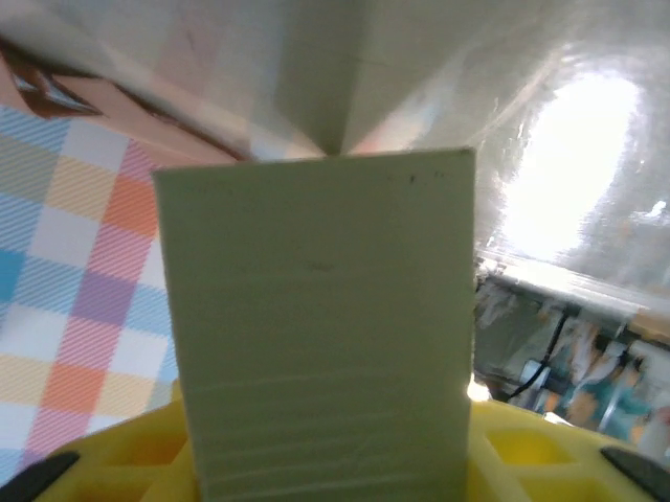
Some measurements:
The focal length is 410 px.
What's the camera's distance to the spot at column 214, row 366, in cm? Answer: Approximately 5.6cm.
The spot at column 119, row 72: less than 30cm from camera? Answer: Yes
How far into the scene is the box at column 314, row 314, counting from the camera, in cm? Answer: Approximately 5.5cm.
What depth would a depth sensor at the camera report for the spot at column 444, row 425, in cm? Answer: About 6.0cm from the camera.
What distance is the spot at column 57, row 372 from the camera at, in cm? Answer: Maybe 72.4cm.
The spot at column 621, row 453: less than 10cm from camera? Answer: Yes
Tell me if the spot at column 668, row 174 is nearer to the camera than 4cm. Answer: No
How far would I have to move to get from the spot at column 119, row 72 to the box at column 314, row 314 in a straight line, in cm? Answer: About 16.6cm apart.
